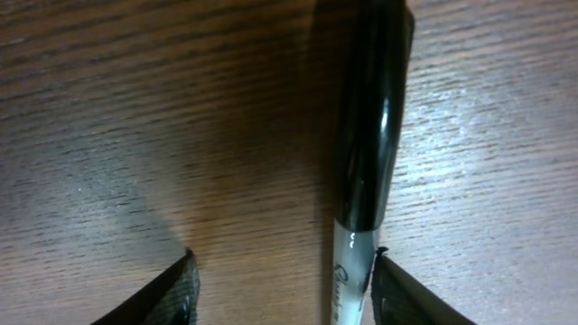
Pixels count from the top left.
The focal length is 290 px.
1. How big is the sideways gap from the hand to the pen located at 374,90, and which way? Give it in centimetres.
1.8 centimetres to the right
